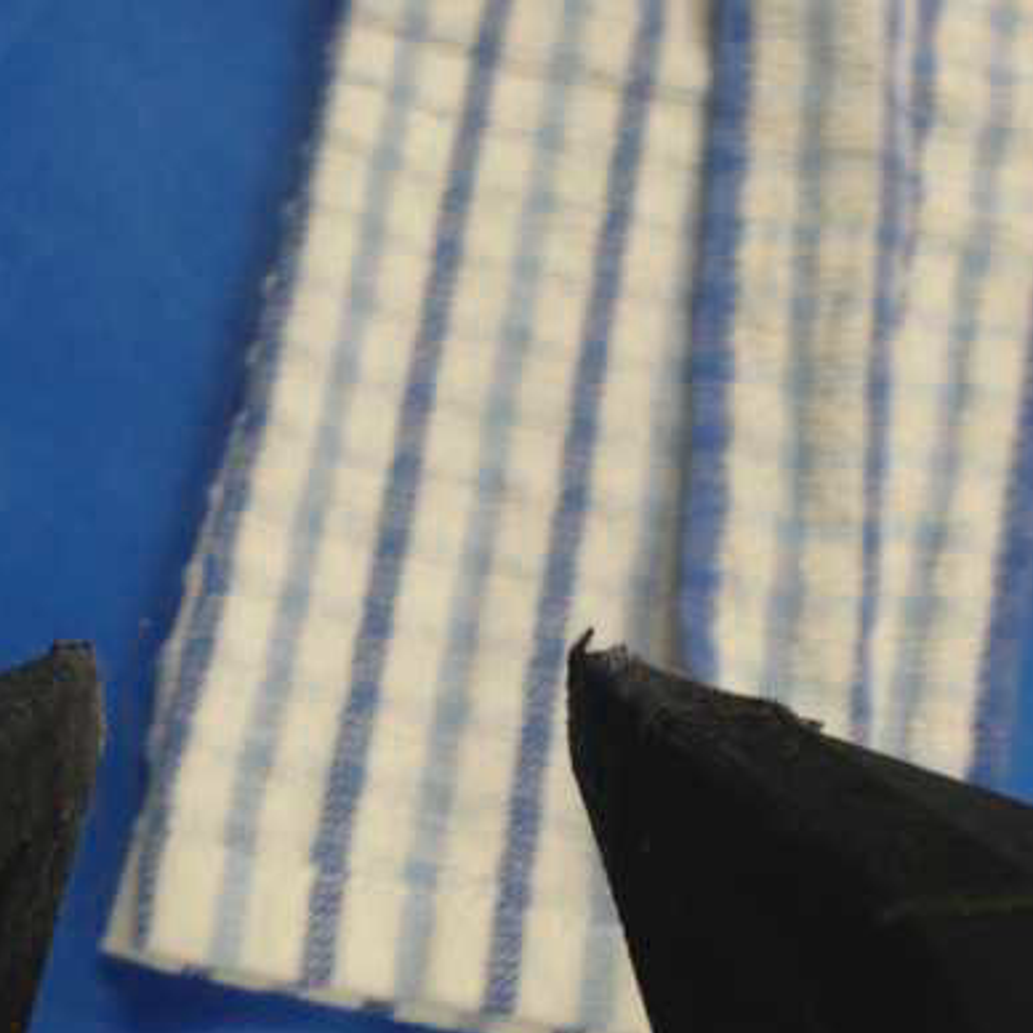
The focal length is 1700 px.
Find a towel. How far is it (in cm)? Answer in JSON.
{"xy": [523, 480], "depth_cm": 27.6}
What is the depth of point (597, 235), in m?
0.29
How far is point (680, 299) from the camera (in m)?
0.29
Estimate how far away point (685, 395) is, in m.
0.28
